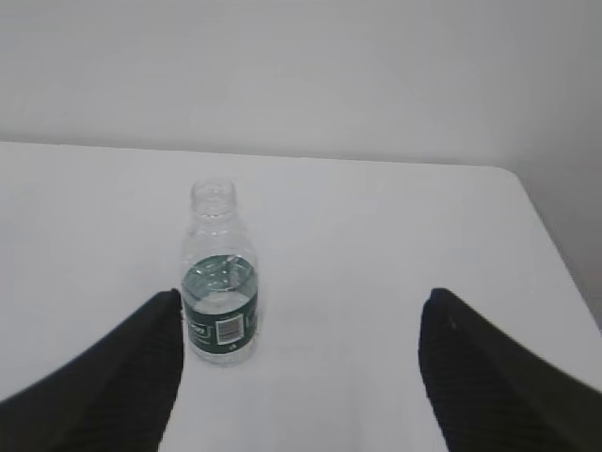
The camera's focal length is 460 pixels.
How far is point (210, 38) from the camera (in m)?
0.569
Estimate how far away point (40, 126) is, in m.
0.656
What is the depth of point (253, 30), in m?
0.562
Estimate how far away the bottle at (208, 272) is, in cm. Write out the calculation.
Physical size ≈ 5.3 cm
Opposite edges: (182, 273), (256, 272)
Size in the image = √((256 - 182)² + (273 - 272)²) = 74 px
Depth = focal length · physical size / size in the image = 460 · 5.3 / 74 = 32.9 cm
